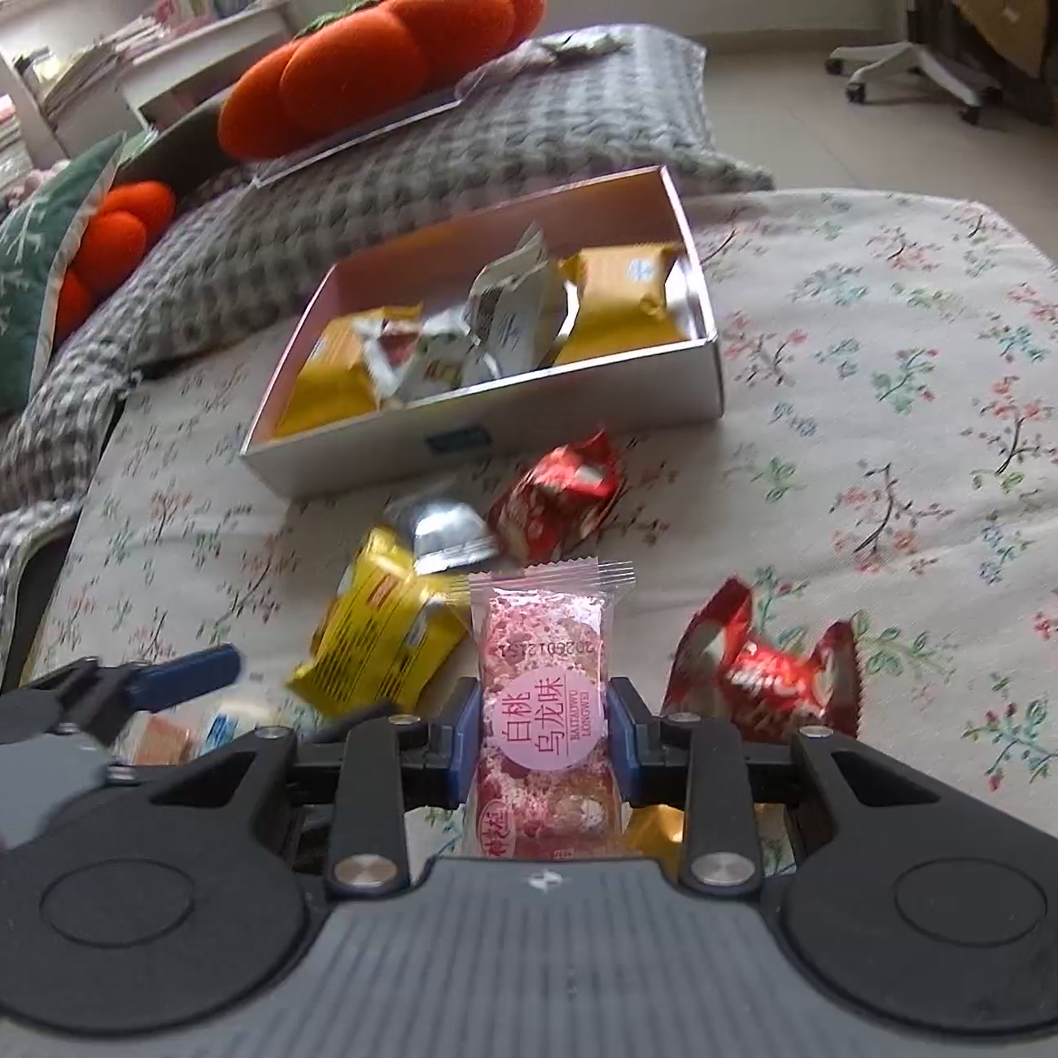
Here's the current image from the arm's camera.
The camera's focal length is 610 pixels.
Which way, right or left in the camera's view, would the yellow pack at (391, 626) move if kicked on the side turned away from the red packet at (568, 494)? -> right
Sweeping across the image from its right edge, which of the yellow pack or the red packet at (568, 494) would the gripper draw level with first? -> the red packet
